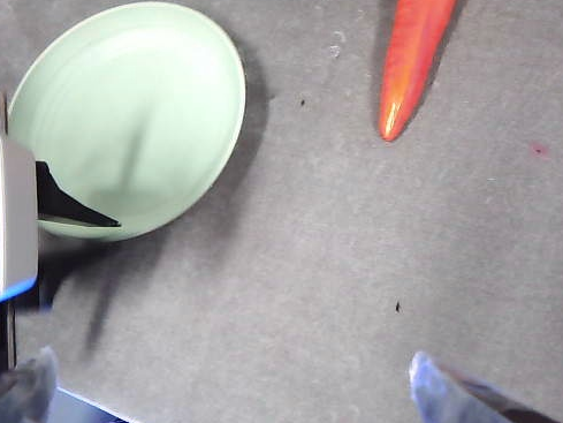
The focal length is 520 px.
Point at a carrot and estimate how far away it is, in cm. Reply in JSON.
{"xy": [421, 12], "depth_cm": 33.9}
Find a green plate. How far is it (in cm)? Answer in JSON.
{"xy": [130, 104], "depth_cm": 41.8}
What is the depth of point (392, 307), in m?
0.325
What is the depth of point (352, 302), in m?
0.332
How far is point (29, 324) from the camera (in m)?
0.390
